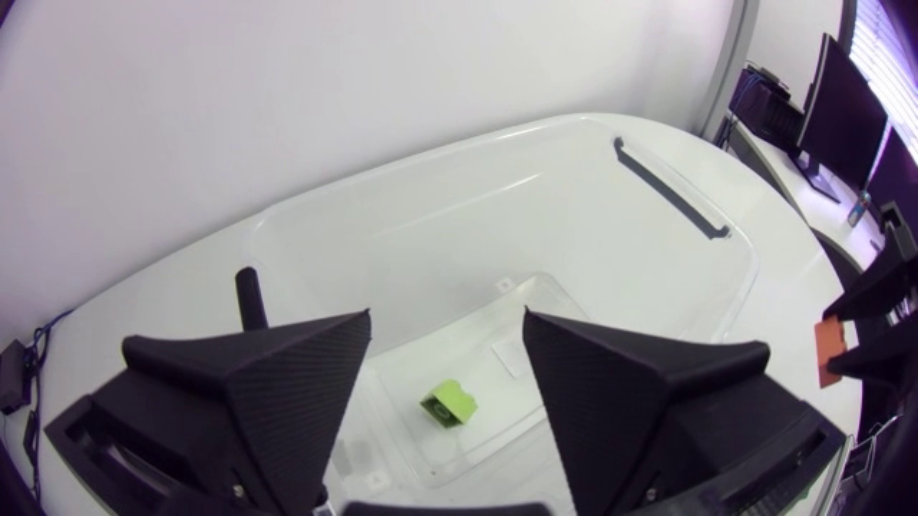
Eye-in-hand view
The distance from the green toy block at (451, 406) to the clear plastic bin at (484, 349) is 7 cm.
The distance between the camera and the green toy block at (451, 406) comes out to 23 cm.
